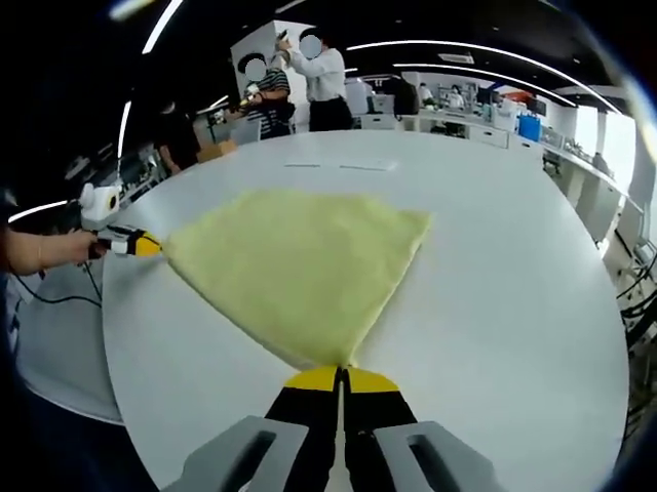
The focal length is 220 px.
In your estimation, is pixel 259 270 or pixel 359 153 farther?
pixel 359 153

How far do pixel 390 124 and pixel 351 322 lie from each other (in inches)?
91.20

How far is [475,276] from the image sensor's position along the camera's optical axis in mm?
173

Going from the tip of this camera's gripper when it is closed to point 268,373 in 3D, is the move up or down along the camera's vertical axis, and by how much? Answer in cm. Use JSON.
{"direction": "down", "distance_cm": 2.3}

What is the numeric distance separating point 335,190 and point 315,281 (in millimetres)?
211

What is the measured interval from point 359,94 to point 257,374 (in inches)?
100.34

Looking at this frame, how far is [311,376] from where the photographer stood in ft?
0.31

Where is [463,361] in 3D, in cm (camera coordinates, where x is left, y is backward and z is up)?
(-8.6, -12.1, -6.7)

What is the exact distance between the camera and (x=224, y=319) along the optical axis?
178 millimetres

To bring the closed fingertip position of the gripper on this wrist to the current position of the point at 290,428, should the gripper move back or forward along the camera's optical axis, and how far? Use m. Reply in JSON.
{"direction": "back", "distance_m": 0.074}

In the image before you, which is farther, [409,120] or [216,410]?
[409,120]

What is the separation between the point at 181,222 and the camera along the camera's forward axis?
14.98 inches

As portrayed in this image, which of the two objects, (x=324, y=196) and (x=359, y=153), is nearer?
(x=324, y=196)

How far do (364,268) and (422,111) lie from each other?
111.41 inches

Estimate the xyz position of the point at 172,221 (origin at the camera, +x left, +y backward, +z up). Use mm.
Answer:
(392, -402, 103)

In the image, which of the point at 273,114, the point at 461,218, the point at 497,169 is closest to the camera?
the point at 461,218

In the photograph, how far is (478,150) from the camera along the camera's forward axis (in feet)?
1.67

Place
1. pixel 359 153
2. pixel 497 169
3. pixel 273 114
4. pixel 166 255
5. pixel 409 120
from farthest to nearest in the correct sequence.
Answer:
pixel 409 120
pixel 273 114
pixel 359 153
pixel 497 169
pixel 166 255

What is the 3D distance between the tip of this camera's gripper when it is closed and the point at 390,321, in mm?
42

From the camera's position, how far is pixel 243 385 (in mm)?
129

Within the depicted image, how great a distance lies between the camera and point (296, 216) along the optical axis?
0.29m

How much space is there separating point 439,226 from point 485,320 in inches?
5.27

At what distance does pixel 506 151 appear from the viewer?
52.2cm

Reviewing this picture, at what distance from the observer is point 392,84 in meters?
1.59

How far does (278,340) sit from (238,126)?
1.78 meters

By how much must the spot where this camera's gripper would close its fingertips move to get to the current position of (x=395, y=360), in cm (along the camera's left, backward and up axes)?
(-2.8, -0.6, -0.9)

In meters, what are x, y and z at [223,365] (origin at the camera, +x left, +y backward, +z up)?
(0.091, -0.142, -0.080)
